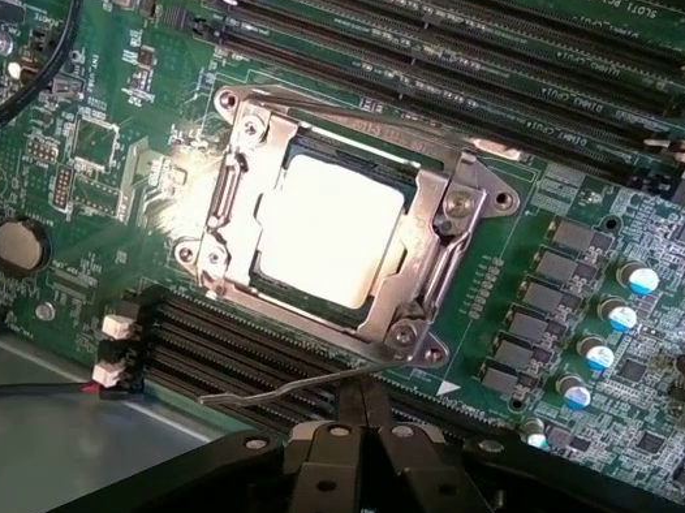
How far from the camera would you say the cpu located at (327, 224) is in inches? about 6.5 inches
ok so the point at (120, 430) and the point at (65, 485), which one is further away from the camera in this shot the point at (120, 430)
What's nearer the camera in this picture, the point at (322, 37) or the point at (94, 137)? the point at (322, 37)
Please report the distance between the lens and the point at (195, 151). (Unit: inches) about 6.8 inches
